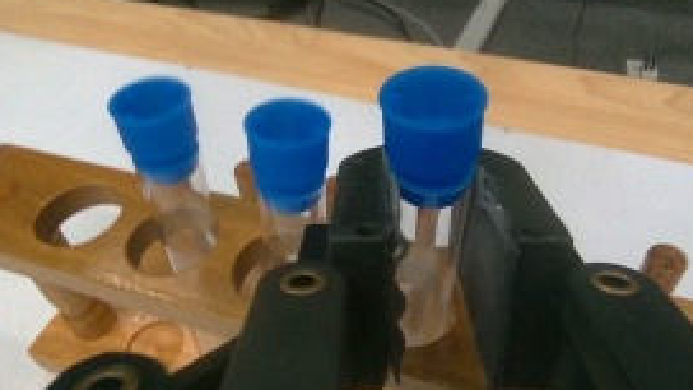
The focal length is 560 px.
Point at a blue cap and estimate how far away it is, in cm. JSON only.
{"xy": [434, 98], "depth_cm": 7.0}
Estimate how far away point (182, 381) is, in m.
0.063
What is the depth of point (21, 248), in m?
0.138
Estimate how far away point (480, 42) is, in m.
1.477
